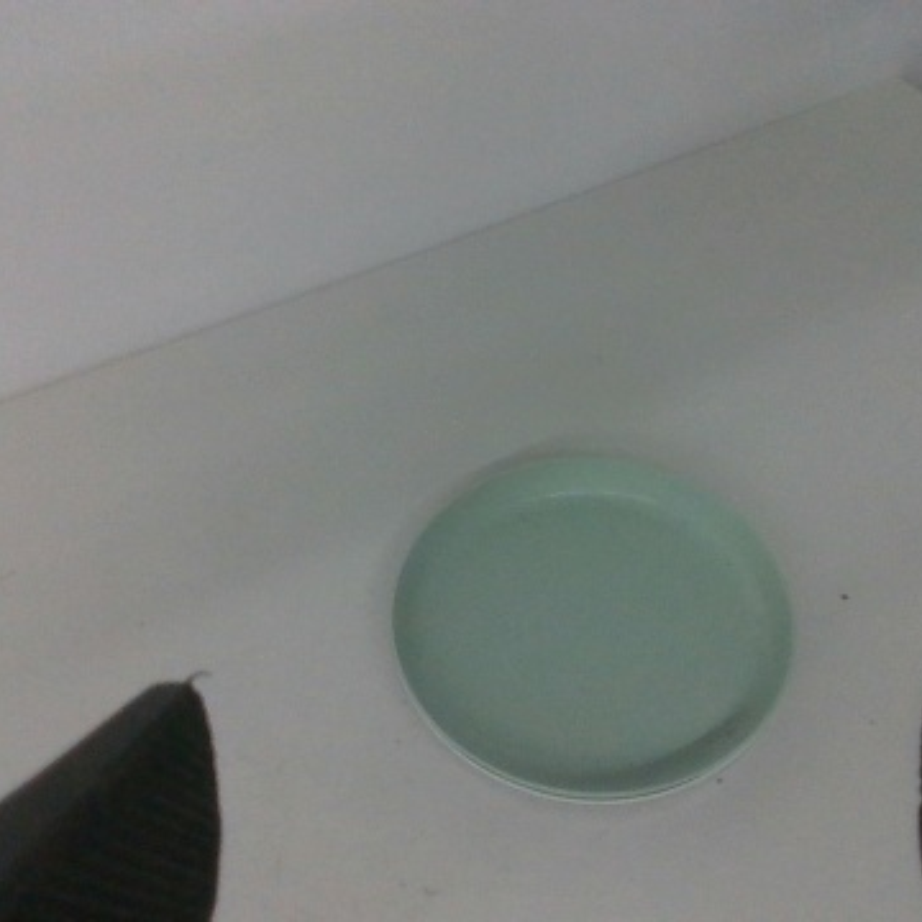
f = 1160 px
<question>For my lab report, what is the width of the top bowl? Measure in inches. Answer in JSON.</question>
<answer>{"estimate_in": 7.4}</answer>
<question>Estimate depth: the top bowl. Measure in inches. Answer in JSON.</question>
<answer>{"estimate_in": 22.2}</answer>
